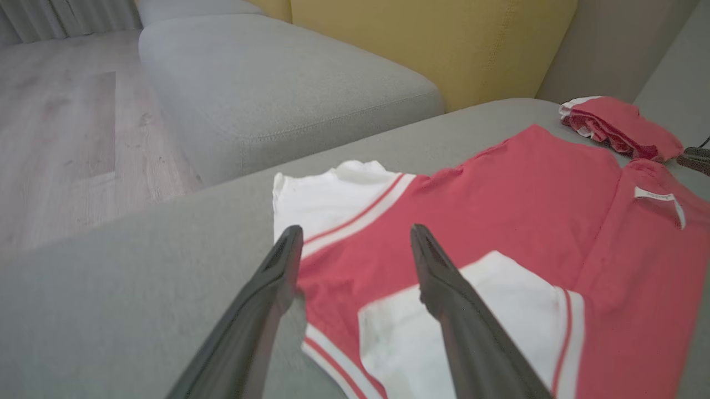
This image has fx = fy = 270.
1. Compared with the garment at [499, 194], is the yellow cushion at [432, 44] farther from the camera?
yep
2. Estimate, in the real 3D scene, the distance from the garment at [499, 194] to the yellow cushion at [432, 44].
0.595 meters
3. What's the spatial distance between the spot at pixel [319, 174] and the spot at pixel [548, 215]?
0.230 meters
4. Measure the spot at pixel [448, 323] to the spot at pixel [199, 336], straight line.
0.157 meters
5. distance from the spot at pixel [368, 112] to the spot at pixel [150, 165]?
0.816 meters
